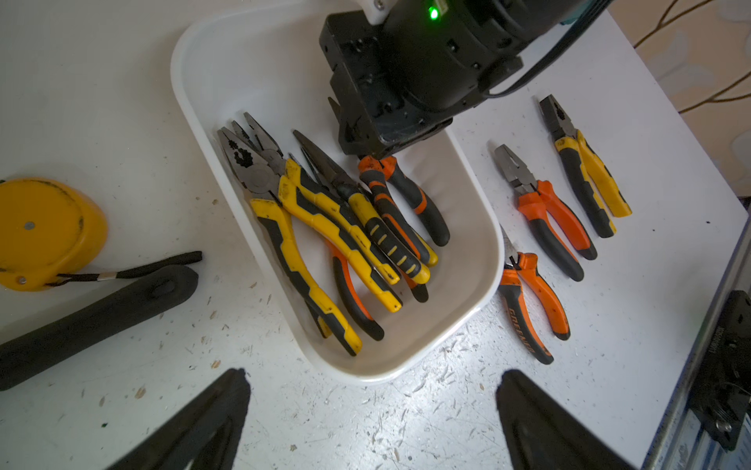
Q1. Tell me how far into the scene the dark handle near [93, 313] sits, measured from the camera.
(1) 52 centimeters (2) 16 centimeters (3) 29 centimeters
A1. 2

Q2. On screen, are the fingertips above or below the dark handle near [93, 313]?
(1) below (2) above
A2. 1

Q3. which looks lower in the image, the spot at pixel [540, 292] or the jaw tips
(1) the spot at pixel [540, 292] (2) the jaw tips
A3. 2

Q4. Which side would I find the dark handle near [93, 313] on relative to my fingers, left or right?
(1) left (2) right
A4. 1

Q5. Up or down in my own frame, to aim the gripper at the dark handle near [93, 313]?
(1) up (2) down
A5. 2

